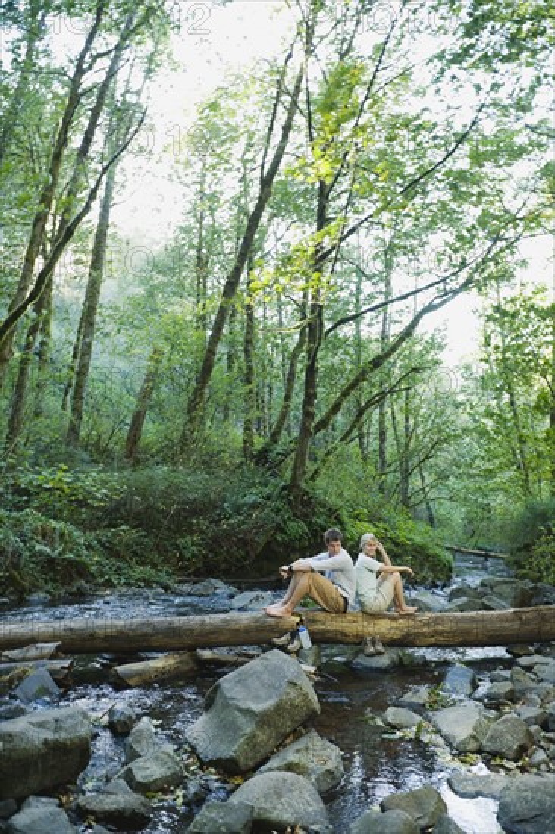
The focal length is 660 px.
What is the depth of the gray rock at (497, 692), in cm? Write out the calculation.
Edges: (485, 692), (514, 692)
Physical span ≈ 31.8 cm
Span in pixels = 514 − 485 = 29 px
Distance from the camera = focal length × physical span / span in pixels = 660 × 31.8 / 29 = 723.7 cm
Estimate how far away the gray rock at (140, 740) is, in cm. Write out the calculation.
Edges: (141, 718), (141, 757)
Physical span ≈ 32.1 cm
Span in pixels = 757 − 718 = 39 px
Distance from the camera = focal length × physical span / span in pixels = 660 × 32.1 / 39 = 543.2 cm
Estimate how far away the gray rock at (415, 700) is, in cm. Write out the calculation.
Edges: (397, 701), (429, 701)
Physical span ≈ 33.9 cm
Span in pixels = 429 − 397 = 32 px
Distance from the camera = focal length × physical span / span in pixels = 660 × 33.9 / 32 = 699.2 cm
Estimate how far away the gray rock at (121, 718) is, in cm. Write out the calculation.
Edges: (122, 703), (122, 737)
Physical span ≈ 30.1 cm
Span in pixels = 737 − 703 = 34 px
Distance from the camera = focal length × physical span / span in pixels = 660 × 30.1 / 34 = 584.3 cm
